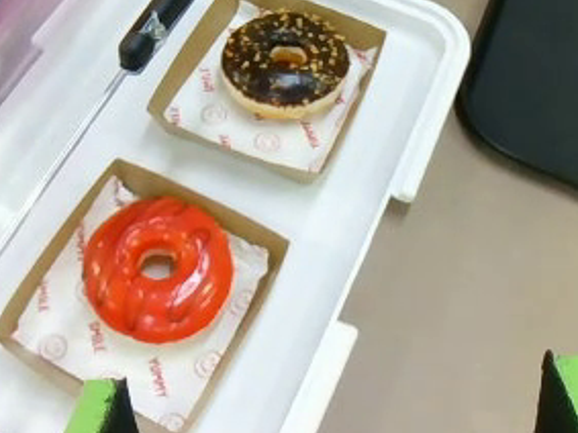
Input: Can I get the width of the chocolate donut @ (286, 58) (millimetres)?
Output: 92 millimetres
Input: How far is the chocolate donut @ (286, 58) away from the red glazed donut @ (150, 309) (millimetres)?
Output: 213 millimetres
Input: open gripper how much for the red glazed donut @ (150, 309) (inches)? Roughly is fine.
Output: 3 inches
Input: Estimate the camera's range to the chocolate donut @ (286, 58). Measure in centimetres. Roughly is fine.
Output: 53 centimetres
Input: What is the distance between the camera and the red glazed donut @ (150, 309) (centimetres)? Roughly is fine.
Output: 42 centimetres
